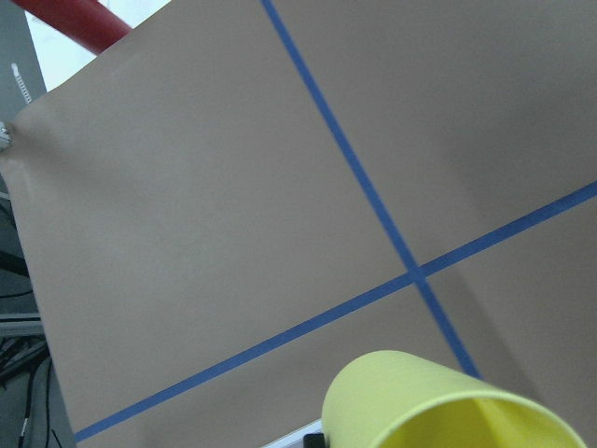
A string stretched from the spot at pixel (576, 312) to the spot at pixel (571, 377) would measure 4.7 cm.
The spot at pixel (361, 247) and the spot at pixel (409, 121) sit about 11.8 cm from each other.
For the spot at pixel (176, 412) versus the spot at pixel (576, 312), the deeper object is the spot at pixel (176, 412).
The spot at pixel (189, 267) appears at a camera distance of 42.5 cm.
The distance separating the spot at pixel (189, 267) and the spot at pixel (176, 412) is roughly 13.4 cm.
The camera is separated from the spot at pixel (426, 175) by 36.7 cm.
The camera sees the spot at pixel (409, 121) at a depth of 38.0 cm.
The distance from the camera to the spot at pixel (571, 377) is 30.9 cm.
